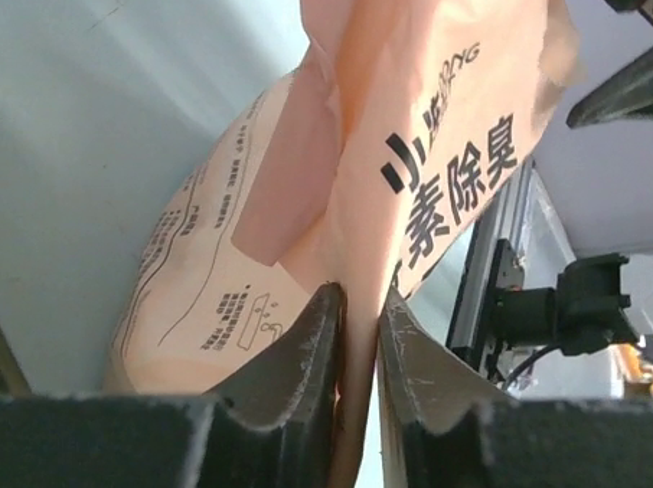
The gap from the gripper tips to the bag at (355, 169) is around 3.4 cm.
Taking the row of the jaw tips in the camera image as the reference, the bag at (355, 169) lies above it.
